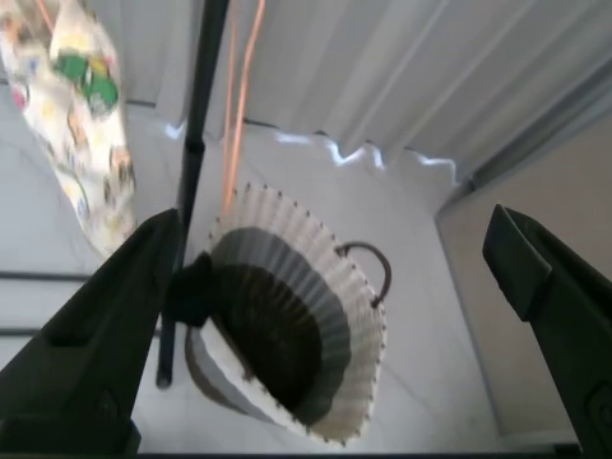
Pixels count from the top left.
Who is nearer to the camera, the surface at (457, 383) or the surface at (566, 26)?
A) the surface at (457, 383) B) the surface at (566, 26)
B

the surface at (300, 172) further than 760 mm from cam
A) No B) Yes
B

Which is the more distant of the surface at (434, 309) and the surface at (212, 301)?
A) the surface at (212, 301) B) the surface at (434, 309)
B

